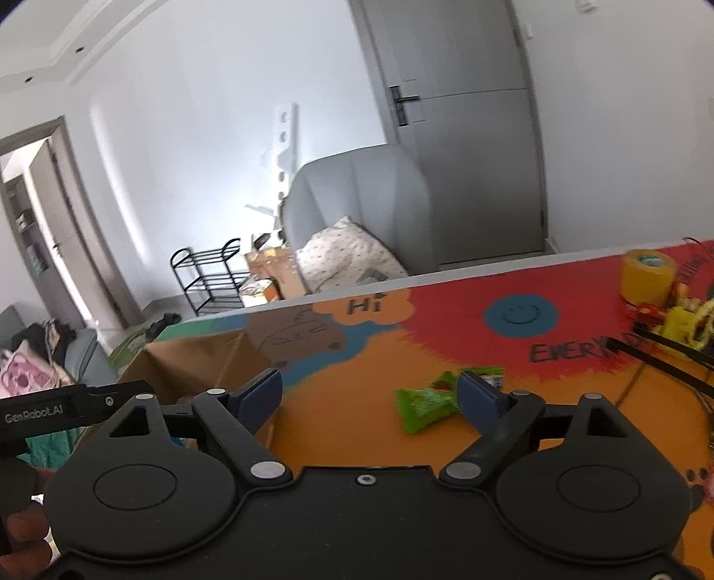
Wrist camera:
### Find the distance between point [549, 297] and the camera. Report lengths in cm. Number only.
39.5

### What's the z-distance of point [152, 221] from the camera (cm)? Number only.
220.8

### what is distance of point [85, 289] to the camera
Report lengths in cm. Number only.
241.1

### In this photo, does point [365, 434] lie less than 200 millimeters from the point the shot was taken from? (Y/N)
N

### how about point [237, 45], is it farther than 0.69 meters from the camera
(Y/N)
Y

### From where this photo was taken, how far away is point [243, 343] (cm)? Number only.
29.5

